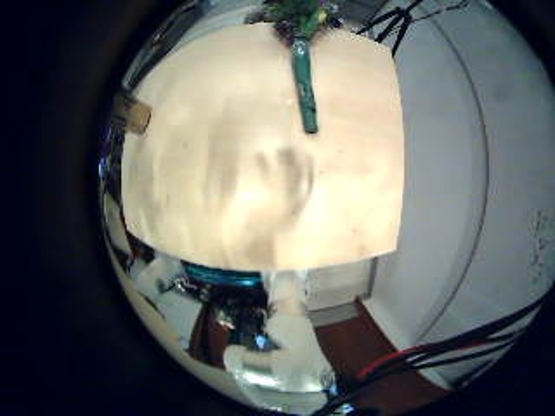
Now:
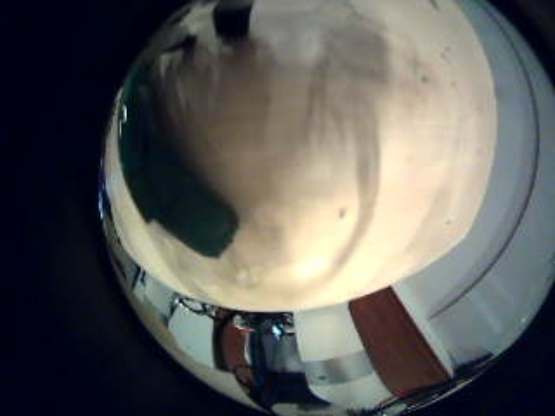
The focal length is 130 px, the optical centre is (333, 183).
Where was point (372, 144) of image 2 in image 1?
[301, 193]
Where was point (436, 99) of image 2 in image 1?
[326, 178]
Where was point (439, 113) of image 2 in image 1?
[328, 182]
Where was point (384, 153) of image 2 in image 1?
[305, 196]
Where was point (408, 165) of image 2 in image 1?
[314, 199]
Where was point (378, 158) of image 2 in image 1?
[304, 197]
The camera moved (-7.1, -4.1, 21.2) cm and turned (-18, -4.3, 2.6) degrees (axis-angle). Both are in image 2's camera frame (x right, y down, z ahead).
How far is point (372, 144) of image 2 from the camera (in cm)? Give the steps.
In image 1: (301, 193)
Lens distortion: small
With the camera's turn undone = (301, 193) rotated by (18, 4.3, -2.6) degrees = (310, 153)
Parallax in x = 310 − 372 = -62 px
Pixels from centre = 310 − 333 = -23 px
Depth = (focal length × move right − pixels from centre × move ahead) / parallax = (130 × (-7.1) − (-23) × 21.2) / (-62) = (-923 − (-487.6)) / (-62) = -435.4 / (-62) = 7.0 cm
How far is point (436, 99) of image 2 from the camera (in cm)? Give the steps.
In image 1: (326, 178)
Lens distortion: too large to triangulate
Depth by eye ≈ 6.8 cm
